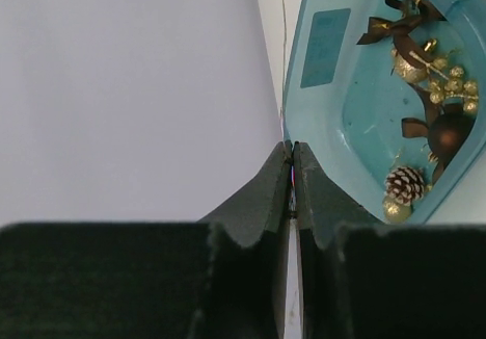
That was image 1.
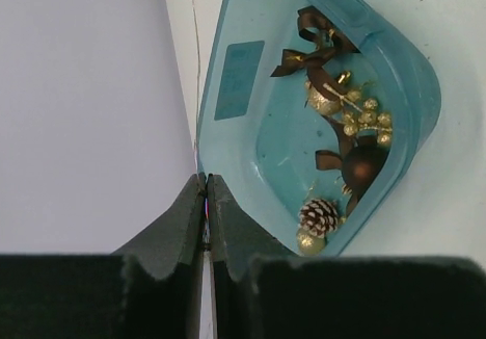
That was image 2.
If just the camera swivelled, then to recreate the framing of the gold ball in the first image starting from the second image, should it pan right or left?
Left

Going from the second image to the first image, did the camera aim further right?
No

